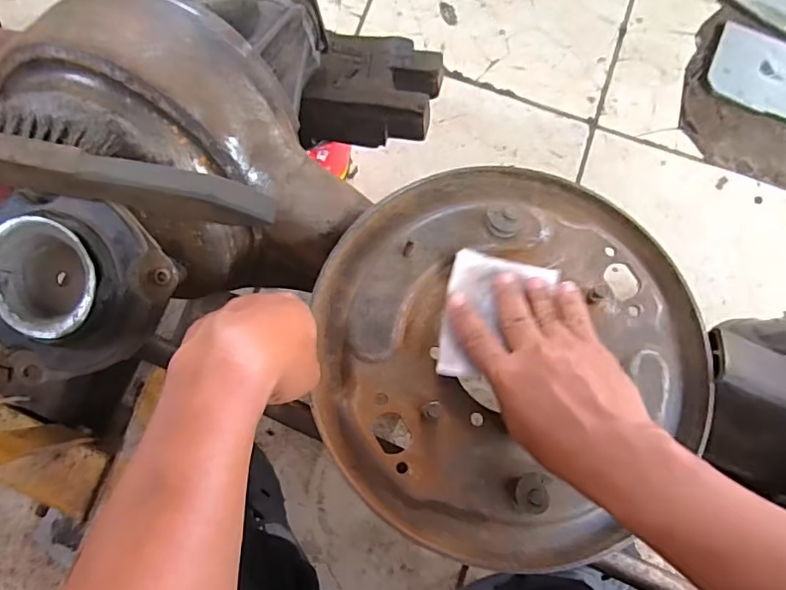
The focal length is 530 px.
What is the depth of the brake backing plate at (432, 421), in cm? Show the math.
Endpoints: (313, 395), (715, 395)
Real span ≈ 30.1 cm
Apparent span = 715 - 313 = 402 px
Distance = focal length × real span / apparent span = 530 × 30.1 / 402 = 39.7 cm
